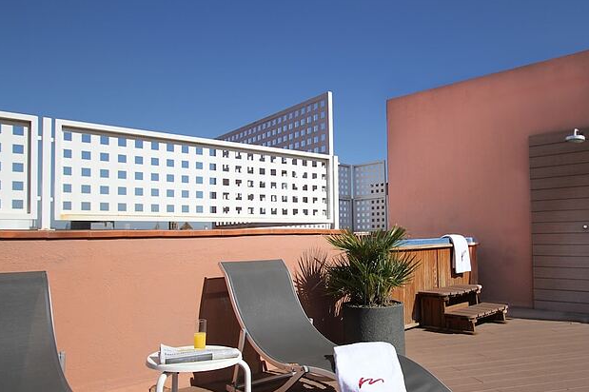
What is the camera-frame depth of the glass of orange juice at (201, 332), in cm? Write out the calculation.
Edges: (200, 318), (199, 349)
Physical size across the view ≈ 19.1 cm
Size in the image = √((200 - 199)² + (349 - 318)²) = 31 px
Focal length ≈ 470 px
Depth = focal length × physical size / size in the image = 470 × 19.1 / 31 = 289.6 cm
